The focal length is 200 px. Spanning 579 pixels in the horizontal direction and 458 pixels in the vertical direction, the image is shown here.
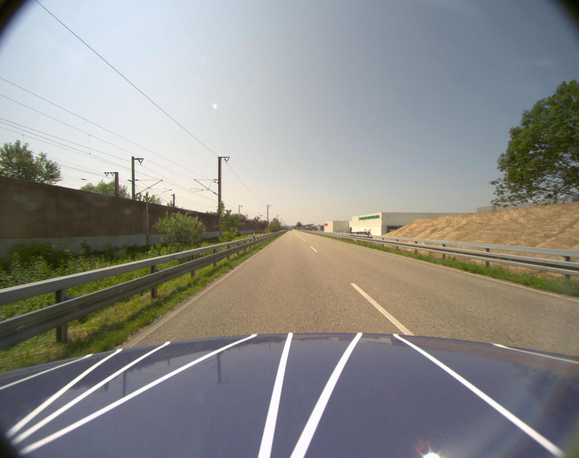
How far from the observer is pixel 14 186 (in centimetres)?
756

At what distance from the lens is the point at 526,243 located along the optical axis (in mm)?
8130

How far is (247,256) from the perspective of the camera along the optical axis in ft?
40.3

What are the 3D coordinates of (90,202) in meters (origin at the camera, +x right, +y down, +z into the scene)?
(-10.02, -1.30, 10.39)

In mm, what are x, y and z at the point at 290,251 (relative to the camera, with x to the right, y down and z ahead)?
(122, 1642, 14976)

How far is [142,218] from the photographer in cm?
1397

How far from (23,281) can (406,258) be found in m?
14.5

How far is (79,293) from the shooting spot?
3178mm

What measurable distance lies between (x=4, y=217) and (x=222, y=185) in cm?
2294

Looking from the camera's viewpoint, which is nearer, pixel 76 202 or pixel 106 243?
pixel 76 202

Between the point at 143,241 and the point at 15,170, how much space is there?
3776 cm

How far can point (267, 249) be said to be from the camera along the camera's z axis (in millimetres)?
16540

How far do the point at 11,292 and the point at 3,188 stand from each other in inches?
172

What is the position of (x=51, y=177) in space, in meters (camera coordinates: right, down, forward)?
(-38.73, -8.41, 33.65)

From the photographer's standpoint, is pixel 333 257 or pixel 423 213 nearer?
pixel 333 257

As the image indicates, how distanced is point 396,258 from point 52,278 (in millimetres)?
14104

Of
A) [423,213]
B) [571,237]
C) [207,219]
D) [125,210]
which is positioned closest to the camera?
[571,237]

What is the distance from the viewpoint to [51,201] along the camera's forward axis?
28.6ft

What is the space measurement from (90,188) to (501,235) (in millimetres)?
65173

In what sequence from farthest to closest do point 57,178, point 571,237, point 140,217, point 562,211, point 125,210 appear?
1. point 57,178
2. point 140,217
3. point 125,210
4. point 562,211
5. point 571,237

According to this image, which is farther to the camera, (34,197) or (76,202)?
(76,202)

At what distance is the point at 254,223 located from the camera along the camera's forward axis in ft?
181

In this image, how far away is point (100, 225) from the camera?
10.9 m
